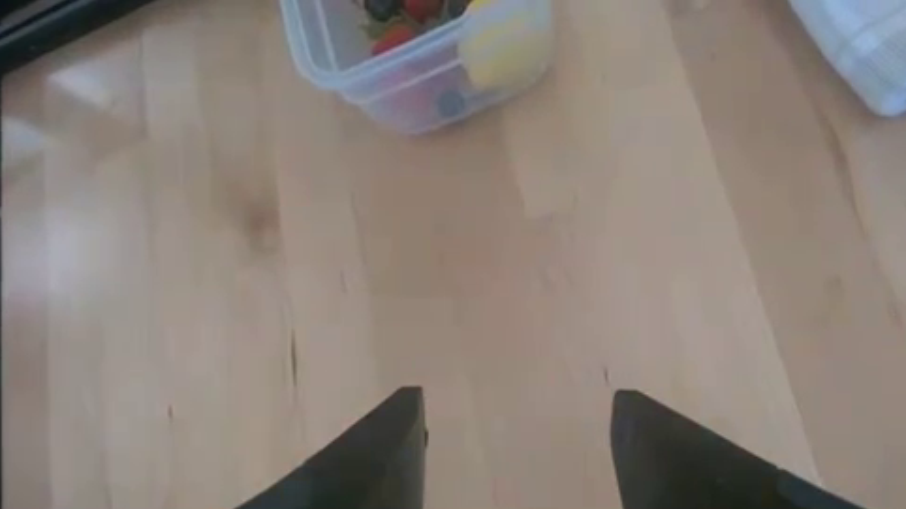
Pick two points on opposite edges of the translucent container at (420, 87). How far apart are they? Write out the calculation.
True span: about 12.3 cm
Edges: (296, 65), (547, 65)
Span in pixels = 547 - 296 = 251 px
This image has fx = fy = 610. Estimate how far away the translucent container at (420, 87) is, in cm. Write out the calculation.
Distance = focal length * true span / span in pixels = 610 * 12.3 / 251 = 29.9 cm
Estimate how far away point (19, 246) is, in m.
0.436
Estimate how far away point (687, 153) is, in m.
0.294
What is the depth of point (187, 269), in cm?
38.0
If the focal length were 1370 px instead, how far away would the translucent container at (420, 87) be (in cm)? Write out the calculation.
Distance = focal length * true span / span in pixels = 1370 * 12.3 / 251 = 67.1 cm
